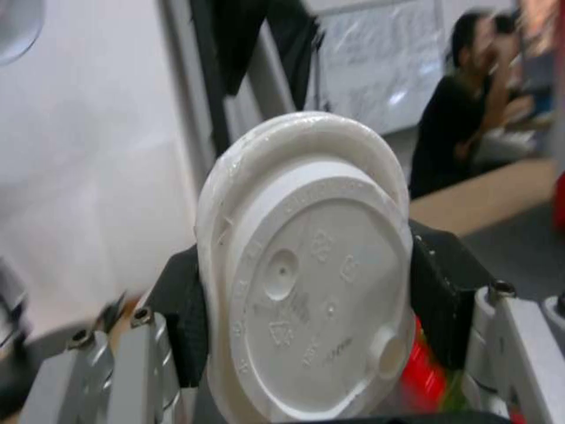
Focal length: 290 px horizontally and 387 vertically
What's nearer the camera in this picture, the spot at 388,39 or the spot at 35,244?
the spot at 35,244

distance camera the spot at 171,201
around 576 mm

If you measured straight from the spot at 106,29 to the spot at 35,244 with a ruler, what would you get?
around 349 mm

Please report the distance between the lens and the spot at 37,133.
around 527 mm

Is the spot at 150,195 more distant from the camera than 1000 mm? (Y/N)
N

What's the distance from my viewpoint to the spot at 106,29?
around 505 mm

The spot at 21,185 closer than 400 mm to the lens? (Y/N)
N

